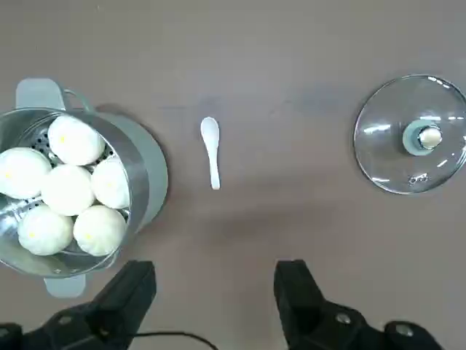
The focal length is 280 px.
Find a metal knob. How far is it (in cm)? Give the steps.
Location: (429, 138)
Endpoints: (418, 138), (441, 138)
Span in the image = 441 − 418 = 23 px
True span ≈ 4.0 cm
Distance = focal length × true span / span in the image = 280 × 4.0 / 23 = 48.7 cm
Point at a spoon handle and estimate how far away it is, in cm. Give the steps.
Location: (212, 152)
Endpoints: (212, 148), (215, 189)
Span in the image = √((215 − 212)² + (189 − 148)²) = 41 px
True span ≈ 8.4 cm
Distance = focal length × true span / span in the image = 280 × 8.4 / 41 = 57.4 cm
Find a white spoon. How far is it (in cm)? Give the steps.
Location: (209, 125)
Endpoints: (207, 117), (219, 188)
Span in the image = √((219 − 207)² + (188 − 117)²) = 72 px
True span ≈ 14.6 cm
Distance = focal length × true span / span in the image = 280 × 14.6 / 72 = 56.8 cm
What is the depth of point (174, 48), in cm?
54.5
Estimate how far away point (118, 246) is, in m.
0.392
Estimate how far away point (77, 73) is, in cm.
55.4
